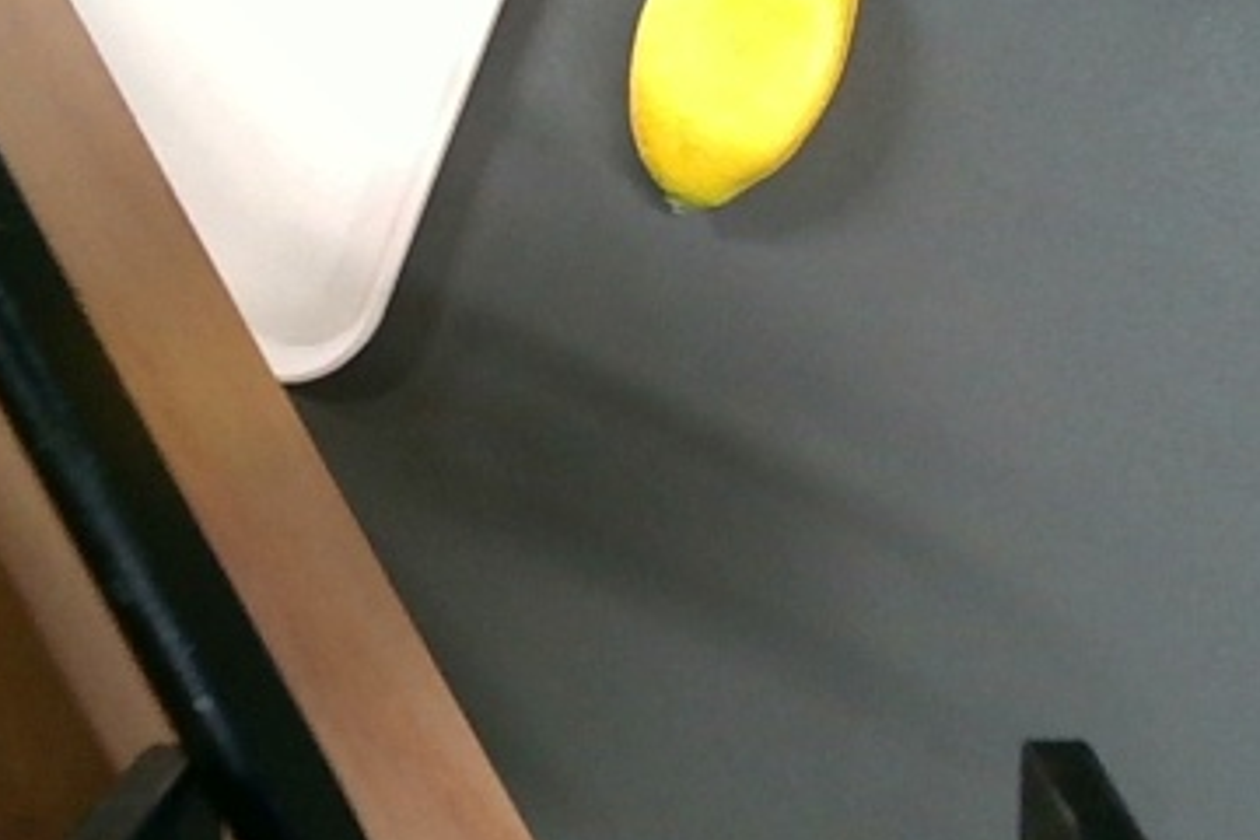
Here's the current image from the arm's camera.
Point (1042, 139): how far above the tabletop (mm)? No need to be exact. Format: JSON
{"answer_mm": 0}
